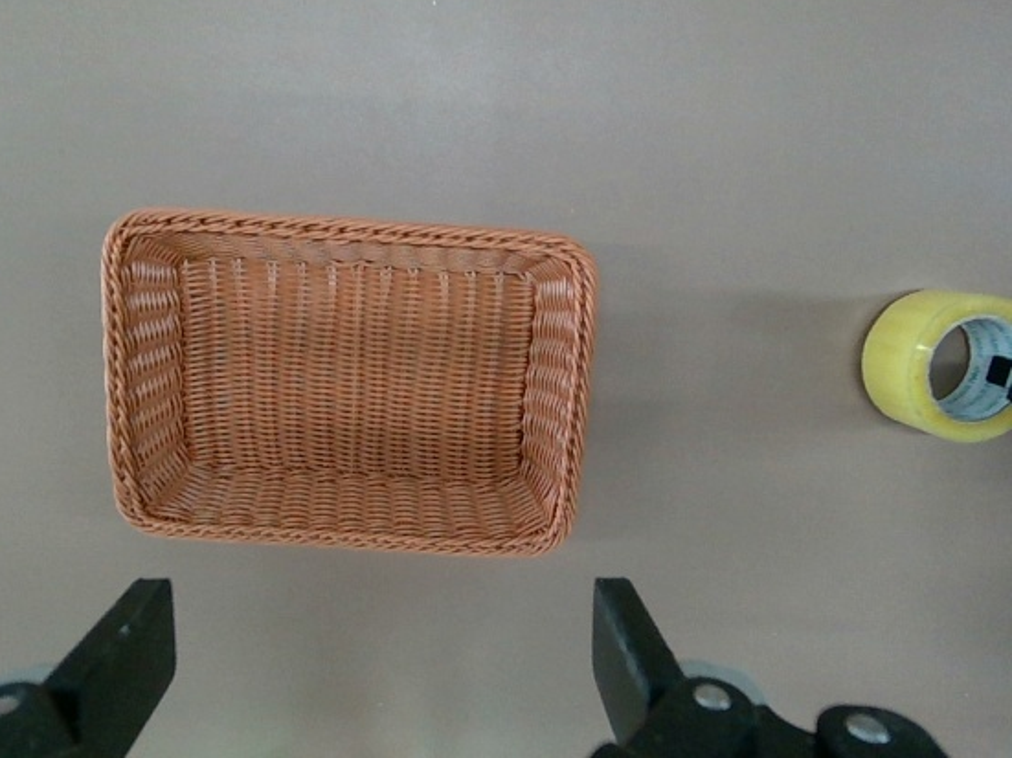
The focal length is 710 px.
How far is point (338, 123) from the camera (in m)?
0.529
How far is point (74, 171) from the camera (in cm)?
53.5
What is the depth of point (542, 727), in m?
0.636
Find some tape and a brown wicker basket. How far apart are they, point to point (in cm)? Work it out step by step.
Tape: at (911, 327), depth ~ 52.3 cm
Brown wicker basket: at (344, 382), depth ~ 56.9 cm
Difference across the image ~ 42.8 cm
Depth difference = 56.9 - 52.3 = 4.6 cm
Distance = sqrt(difference across the image**2 + depth difference**2) = sqrt(42.8**2 + 4.6**2) = 43.0 cm
